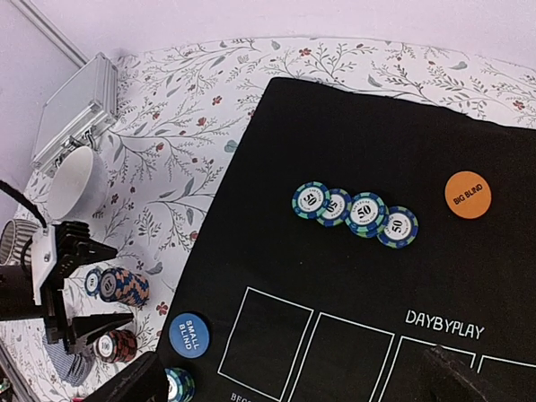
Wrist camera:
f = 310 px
If the blue button at <188, 329> were knocked directly away from the orange button at <468, 190>, would it slide toward the left or right edge of the picture?
left
Would pulling the blue button at <188, 329> toward the orange button at <468, 190> mean dragging it to the right in the image?
yes
Pushing the smooth white bowl at <78, 192> rightward: does that bring it nearer the image centre?
yes
Would shoving the smooth white bowl at <78, 192> leftward bring it closer to the middle of the picture?
no
